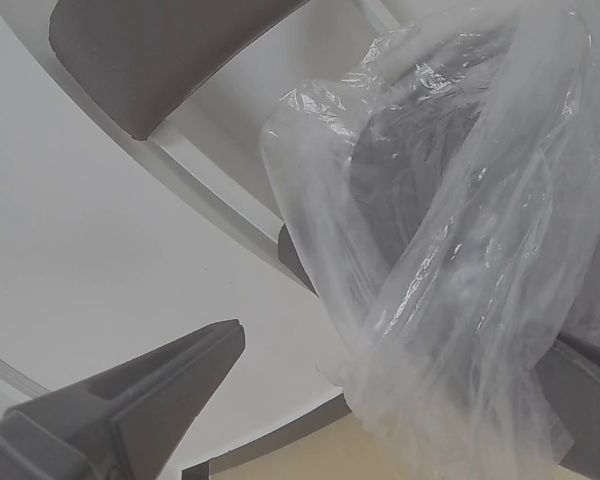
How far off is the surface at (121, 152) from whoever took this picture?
The distance from the camera to the surface at (121, 152) is 29.2 cm.

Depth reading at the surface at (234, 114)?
The camera is separated from the surface at (234, 114) by 53.1 cm.

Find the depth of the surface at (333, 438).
The surface at (333, 438) has a depth from the camera of 64.8 cm.

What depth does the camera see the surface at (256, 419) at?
From the lens, the surface at (256, 419) is about 63.7 cm away.

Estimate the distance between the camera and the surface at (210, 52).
The surface at (210, 52) appears at a camera distance of 27.0 cm.

